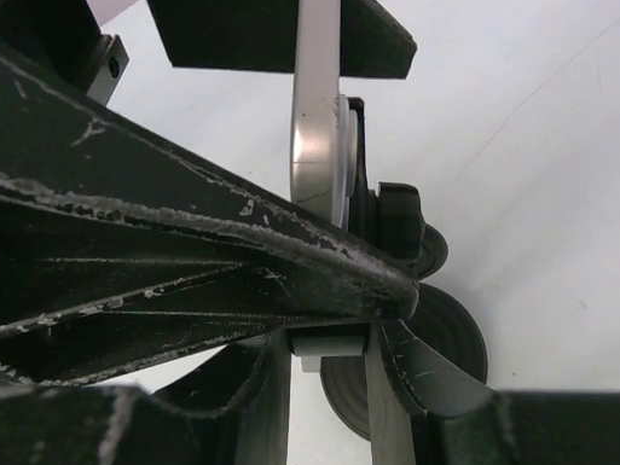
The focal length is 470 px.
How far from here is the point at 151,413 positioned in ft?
0.134

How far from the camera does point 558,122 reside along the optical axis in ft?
1.205

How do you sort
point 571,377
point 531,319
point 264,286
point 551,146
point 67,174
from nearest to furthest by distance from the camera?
point 67,174 < point 264,286 < point 571,377 < point 531,319 < point 551,146

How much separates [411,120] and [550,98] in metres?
0.113

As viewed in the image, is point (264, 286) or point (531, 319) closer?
point (264, 286)

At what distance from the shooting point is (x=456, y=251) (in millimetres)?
343

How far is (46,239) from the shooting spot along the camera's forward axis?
3.19 inches

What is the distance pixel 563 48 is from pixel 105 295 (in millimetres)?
435

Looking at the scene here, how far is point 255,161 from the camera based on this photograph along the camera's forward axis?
0.434m

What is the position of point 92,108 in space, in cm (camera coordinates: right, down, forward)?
(-3.0, -1.7, 6.6)

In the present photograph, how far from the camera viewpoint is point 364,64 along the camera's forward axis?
147mm

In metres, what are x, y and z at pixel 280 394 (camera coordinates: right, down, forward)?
(-0.006, 0.035, 0.102)

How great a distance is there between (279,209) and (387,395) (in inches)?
1.55

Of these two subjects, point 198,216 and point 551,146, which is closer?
point 198,216

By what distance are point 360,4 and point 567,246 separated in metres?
0.264

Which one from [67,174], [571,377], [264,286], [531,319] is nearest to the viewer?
[67,174]

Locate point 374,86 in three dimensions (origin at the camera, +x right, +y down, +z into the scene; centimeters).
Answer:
(5.9, -13.3, 43.5)

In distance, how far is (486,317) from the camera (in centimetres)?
31.7

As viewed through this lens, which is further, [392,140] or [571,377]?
[392,140]

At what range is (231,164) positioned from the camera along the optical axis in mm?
441

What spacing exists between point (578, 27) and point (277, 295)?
0.434 m

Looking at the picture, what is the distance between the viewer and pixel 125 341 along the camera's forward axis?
9.8cm

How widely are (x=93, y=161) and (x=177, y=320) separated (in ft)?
0.142
